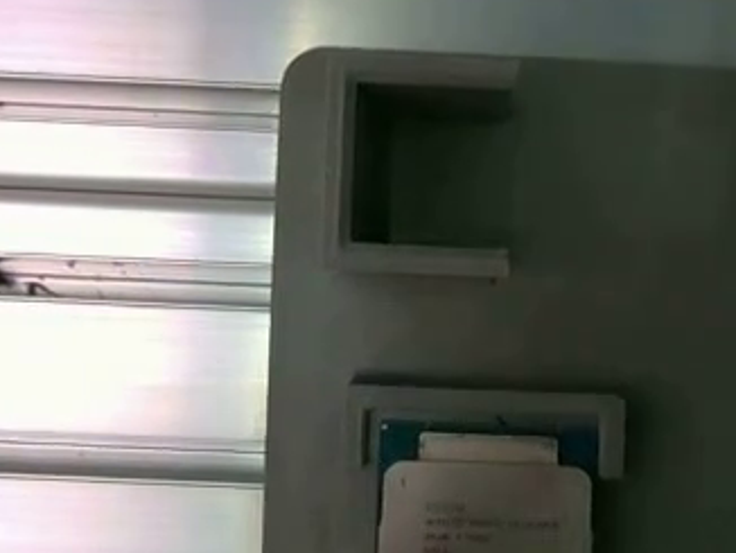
1. What depth would a depth sensor at the camera report for point [143, 132] in inches?
8.0 inches.
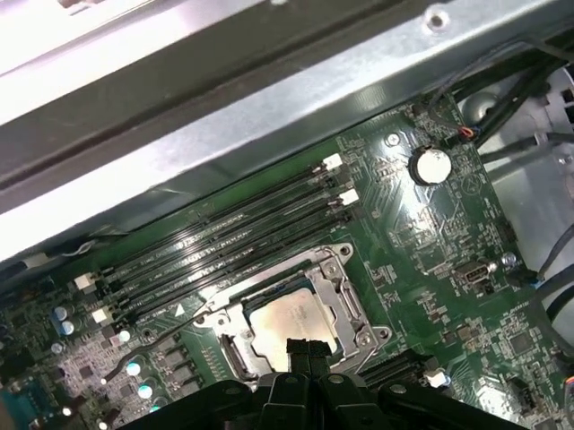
2. What depth would a depth sensor at the camera report for point [552, 324] in inches?
9.1 inches.
